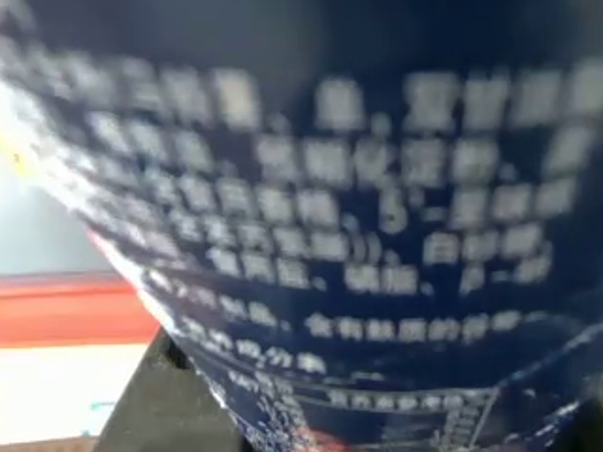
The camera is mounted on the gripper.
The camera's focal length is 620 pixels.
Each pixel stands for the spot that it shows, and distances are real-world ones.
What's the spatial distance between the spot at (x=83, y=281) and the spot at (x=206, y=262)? Around 33.4 cm.
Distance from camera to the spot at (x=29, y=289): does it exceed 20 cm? yes
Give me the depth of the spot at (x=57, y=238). Somewhere near 38.7 cm.
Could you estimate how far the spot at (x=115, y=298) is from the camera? The camera is 35.4 cm from the spot at (x=115, y=298).
